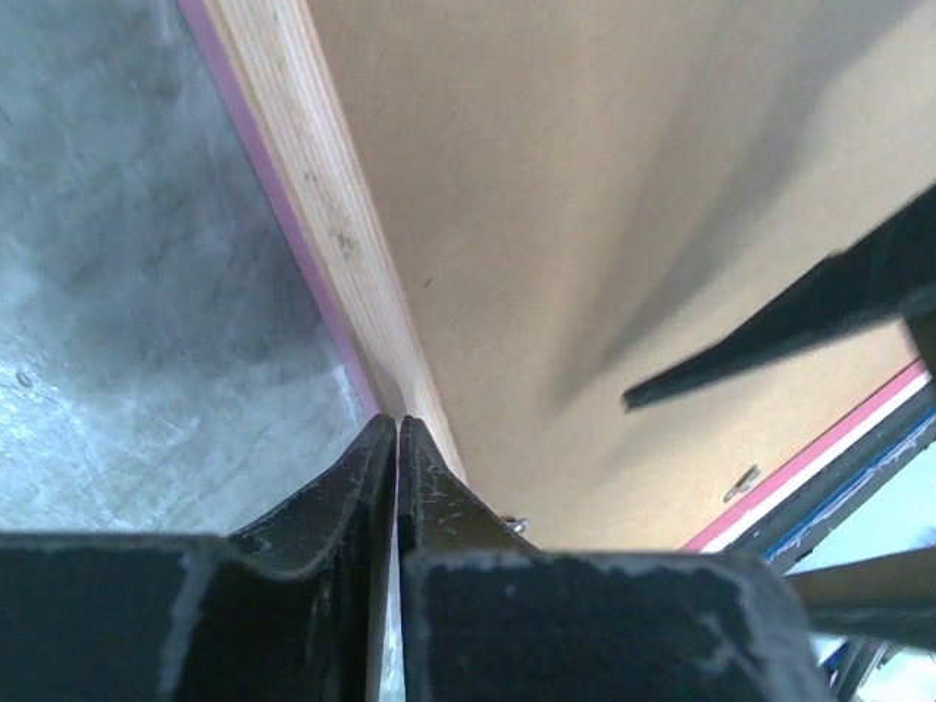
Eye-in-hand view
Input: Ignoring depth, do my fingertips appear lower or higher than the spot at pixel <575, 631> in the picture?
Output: higher
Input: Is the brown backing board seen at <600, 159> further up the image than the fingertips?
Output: yes
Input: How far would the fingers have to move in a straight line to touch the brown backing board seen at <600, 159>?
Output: 8.4 cm
